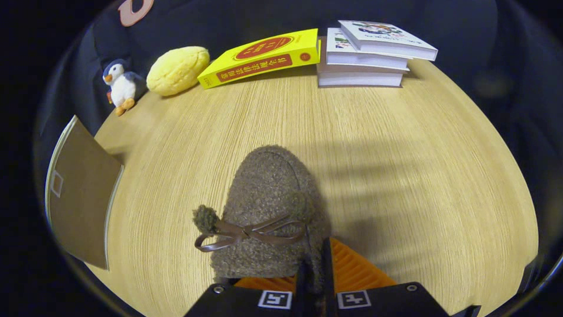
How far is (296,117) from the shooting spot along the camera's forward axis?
0.269m

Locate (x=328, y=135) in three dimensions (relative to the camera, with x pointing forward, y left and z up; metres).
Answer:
(0.237, -0.059, 0.033)

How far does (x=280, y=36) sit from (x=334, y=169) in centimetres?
41.7

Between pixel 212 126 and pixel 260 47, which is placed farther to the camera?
pixel 260 47

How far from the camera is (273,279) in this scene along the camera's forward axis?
0.090 m

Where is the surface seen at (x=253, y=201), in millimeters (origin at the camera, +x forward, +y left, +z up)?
(135, 21, -35)

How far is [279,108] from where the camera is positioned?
288mm

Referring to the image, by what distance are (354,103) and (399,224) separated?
8.05 inches

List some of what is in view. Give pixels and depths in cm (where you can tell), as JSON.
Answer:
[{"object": "brown bow", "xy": [246, 232]}, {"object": "pale wooden worktop", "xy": [406, 168], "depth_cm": 18.6}]

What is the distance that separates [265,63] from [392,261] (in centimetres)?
39.0

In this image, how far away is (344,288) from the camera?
72 millimetres

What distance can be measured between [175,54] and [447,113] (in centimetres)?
57.9

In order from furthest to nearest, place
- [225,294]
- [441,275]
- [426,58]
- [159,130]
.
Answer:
[159,130] → [426,58] → [441,275] → [225,294]

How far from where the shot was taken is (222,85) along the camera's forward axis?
1.245 feet

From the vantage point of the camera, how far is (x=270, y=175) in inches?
5.88

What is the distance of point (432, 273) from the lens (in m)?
0.111

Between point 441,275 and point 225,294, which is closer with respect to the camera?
point 225,294

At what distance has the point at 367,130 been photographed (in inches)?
9.01
